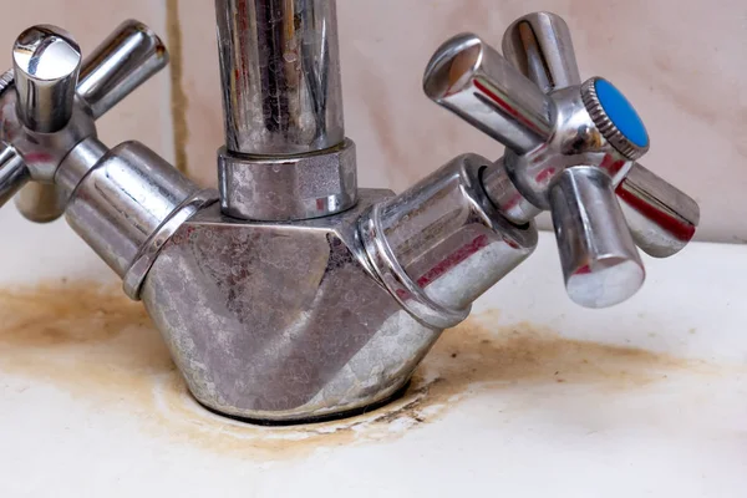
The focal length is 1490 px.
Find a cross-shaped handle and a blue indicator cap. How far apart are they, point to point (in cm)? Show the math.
Cross-shaped handle: at (565, 152), depth ≈ 27.4 cm
Blue indicator cap: at (621, 113), depth ≈ 27.7 cm
Offset in the image plane ≈ 1.3 cm
Depth offset = 27.7 - 27.4 = 0.3 cm
Distance = √(offset in the image plane² + depth offset²) = √(1.3² + 0.3²) = 1.3 cm
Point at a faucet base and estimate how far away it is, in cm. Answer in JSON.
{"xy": [283, 318], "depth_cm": 29.8}
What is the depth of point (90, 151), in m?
0.323
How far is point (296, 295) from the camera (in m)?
0.296
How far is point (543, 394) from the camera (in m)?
0.310
